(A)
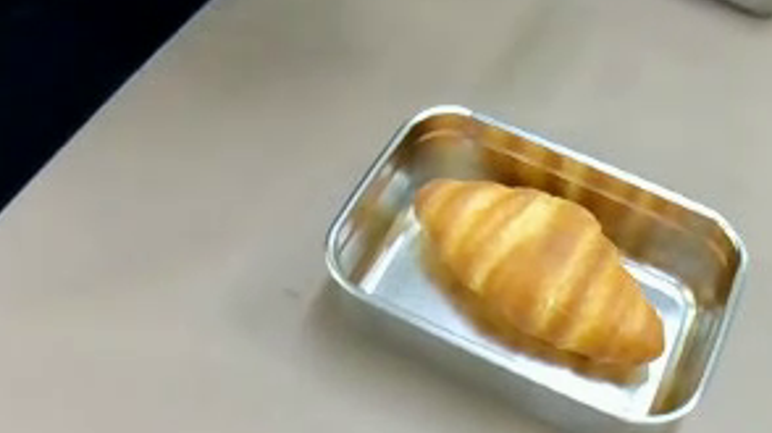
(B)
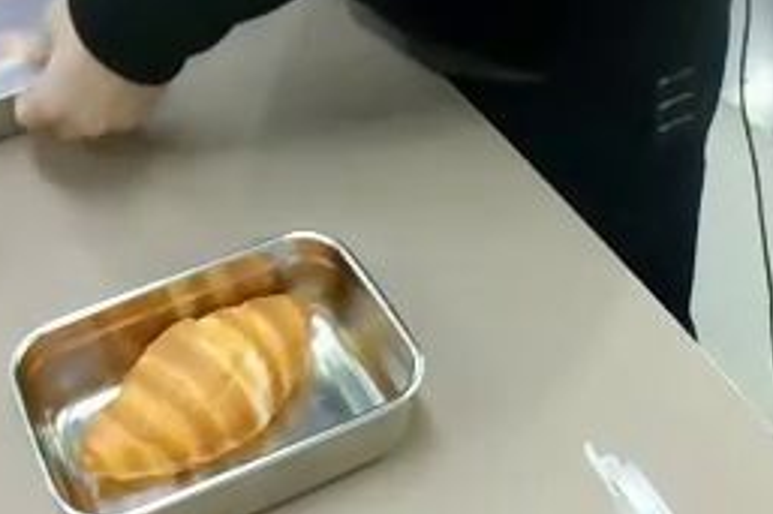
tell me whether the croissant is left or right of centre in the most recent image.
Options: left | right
left
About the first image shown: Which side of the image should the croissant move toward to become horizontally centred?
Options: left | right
left
